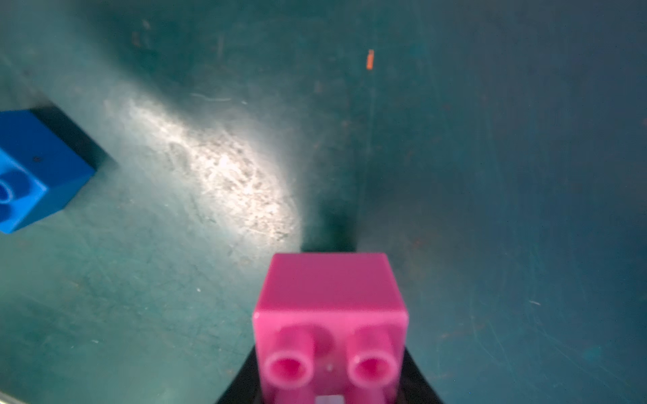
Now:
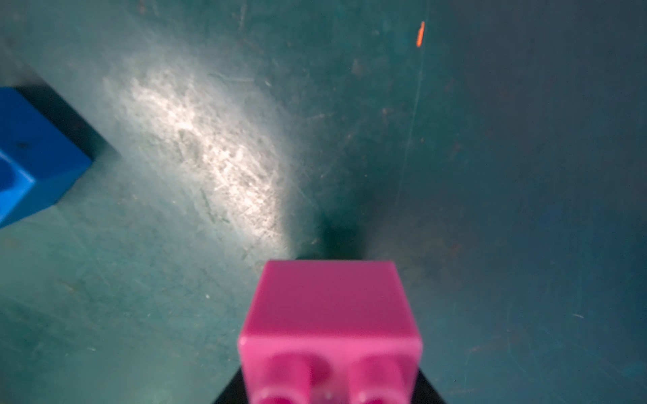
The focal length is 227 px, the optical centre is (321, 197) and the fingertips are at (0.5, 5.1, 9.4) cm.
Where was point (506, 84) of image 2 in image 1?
[448, 99]
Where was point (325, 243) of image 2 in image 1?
[300, 240]
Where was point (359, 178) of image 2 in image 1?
[326, 181]
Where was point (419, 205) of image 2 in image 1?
[381, 204]
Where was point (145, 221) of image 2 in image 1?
[141, 222]
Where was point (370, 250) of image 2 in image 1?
[341, 245]
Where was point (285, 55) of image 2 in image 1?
[258, 78]
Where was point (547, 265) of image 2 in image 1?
[501, 257]
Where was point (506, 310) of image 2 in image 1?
[469, 299]
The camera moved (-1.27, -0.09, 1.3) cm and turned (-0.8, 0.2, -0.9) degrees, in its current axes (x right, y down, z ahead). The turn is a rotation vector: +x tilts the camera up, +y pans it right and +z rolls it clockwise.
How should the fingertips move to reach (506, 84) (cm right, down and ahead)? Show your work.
Same point in image 1: (448, 99)
Lens distortion: small
Corrected for the turn = (448, 99) rotated by (0.8, -0.2, 0.9) degrees = (449, 97)
Shift in x = 449 - 506 = -57 px
Pixels from centre = 449 - 321 = 128 px
Depth = (focal length × move right - pixels from centre × move ahead) / shift = (227 × (-1.27) - 128 × 1.3) / (-57) = (-288.29 - 166.4) / (-57) = -454.69 / (-57) = 8.0 cm
Right of the camera ≈ 6.5 cm
Down from the camera ≈ -3.7 cm
From the fingertips = (right, down, depth) - fingertips = (6.5, -3.7, 8.0) - (0.5, 5.1, 9.4) = (6.0, -8.8, -1.4) cm
Would the fingertips close on that exact spot? no
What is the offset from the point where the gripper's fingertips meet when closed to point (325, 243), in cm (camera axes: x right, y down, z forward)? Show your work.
Same point in image 1: (300, 240)
Lens distortion: small
Corrected for the turn = (300, 240) rotated by (0.8, -0.2, 0.9) degrees = (299, 236)
Shift in x = 299 - 325 = -26 px
Pixels from centre = 299 - 321 = -22 px
Depth = (focal length × move right - pixels from centre × move ahead) / shift = (227 × (-1.27) - (-22) × 1.3) / (-26) = (-288.29 - (-28.6)) / (-26) = -259.69 / (-26) = 10.0 cm
Right of the camera = (x - centre x) × depth / focal length = (325 - 321) × 10.0 / 227 = 0.2 cm
Down from the camera = (y - centre y) × depth / focal length = (243 - 197) × 10.0 / 227 = 2.0 cm
From the fingertips = (right, down, depth) - fingertips = (0.2, 2.0, 10.0) - (0.5, 5.1, 9.4) = (-0.3, -3.1, 0.6) cm
Would the fingertips close on that exact spot? no
